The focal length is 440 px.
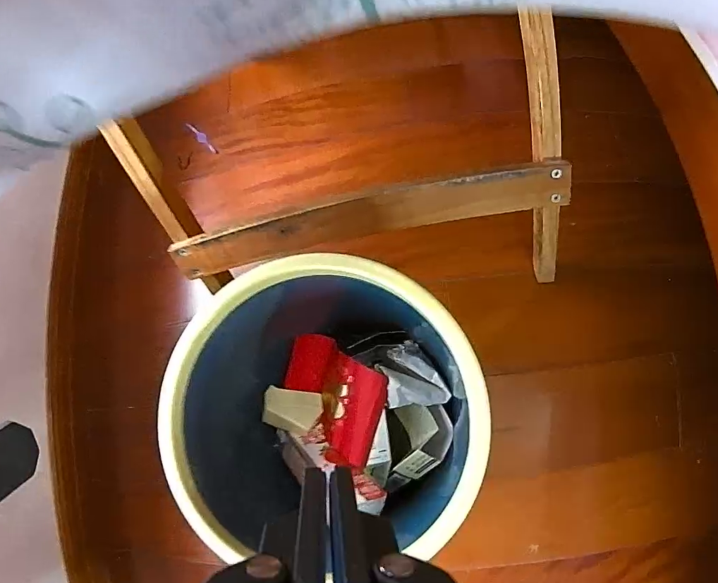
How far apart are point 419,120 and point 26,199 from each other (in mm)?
634

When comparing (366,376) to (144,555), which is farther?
(144,555)

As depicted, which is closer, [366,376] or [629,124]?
[366,376]

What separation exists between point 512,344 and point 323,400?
0.232 metres

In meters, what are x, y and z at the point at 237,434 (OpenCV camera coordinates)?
(-0.112, 0.130, 0.369)

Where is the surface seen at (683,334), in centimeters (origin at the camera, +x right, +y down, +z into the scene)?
(41.6, 3.3, 43.7)

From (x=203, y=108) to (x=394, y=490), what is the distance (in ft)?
2.240

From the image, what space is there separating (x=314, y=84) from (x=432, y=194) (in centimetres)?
39.4

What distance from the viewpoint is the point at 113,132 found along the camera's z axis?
33.1cm

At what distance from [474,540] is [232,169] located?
24.58 inches

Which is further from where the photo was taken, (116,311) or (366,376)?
(116,311)

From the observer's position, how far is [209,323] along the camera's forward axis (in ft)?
0.991

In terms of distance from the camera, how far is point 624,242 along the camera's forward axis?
0.482m

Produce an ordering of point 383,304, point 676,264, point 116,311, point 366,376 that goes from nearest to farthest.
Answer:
point 383,304, point 366,376, point 676,264, point 116,311

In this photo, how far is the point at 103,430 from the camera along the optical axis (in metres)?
0.589

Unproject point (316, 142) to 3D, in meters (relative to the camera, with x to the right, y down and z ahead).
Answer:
(-0.060, -0.227, 0.623)

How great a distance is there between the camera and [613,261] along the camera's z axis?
48.0cm

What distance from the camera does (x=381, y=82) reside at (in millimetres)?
629

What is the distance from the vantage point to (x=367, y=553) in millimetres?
80

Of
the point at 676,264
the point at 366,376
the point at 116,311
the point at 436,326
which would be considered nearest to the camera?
the point at 436,326

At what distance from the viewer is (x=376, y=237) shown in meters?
0.545

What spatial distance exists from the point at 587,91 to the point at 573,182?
0.615 ft

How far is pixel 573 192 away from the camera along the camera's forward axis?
0.512 metres
